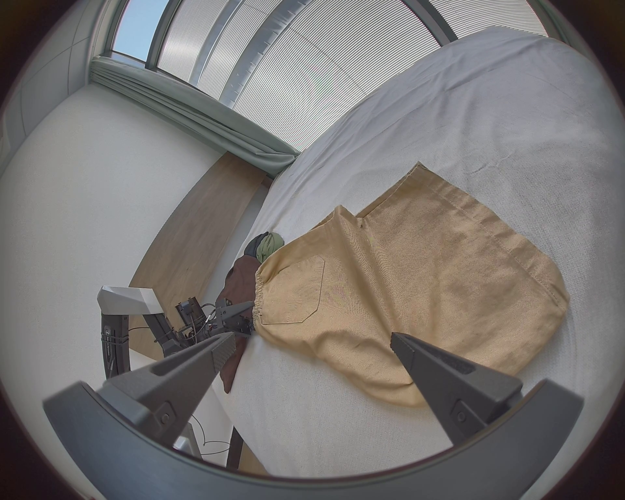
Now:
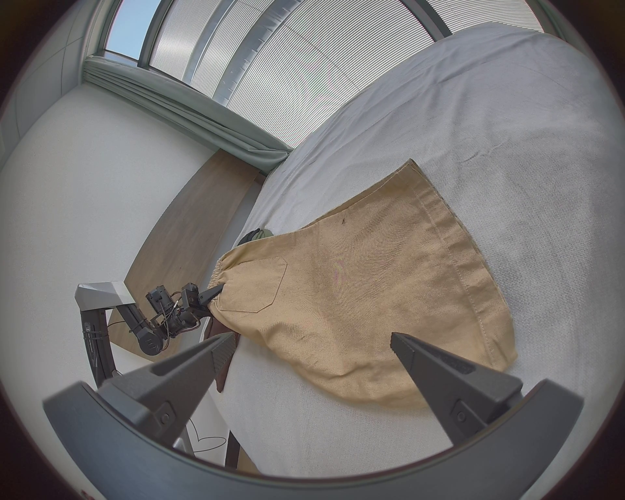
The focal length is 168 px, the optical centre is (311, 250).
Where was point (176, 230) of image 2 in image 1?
[183, 231]
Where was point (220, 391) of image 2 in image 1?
[227, 392]
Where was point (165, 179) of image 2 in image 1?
[173, 181]
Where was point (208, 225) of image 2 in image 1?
[215, 227]
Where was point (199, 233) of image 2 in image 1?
[206, 235]
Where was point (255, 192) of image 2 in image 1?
[262, 195]
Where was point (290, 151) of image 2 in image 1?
[297, 155]
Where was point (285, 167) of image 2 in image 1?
[293, 170]
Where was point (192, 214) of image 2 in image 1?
[199, 215]
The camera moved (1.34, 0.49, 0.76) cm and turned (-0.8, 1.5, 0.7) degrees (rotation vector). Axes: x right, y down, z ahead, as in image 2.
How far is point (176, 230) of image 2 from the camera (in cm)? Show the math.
In image 1: (183, 231)
Lens distortion: too large to triangulate
Depth ~ 81.8 cm
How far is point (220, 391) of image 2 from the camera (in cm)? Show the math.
In image 1: (227, 392)
Lens distortion: too large to triangulate
Depth ~ 33.8 cm
